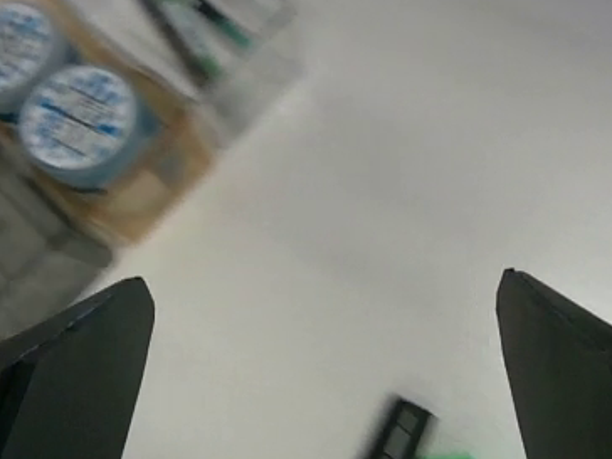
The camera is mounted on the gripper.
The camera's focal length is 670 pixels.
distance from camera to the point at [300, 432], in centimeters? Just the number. 34.9
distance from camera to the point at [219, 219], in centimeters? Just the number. 39.4
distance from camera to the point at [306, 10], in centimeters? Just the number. 43.0
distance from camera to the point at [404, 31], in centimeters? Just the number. 41.3
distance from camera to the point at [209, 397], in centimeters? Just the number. 36.3
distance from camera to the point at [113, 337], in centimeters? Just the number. 13.0
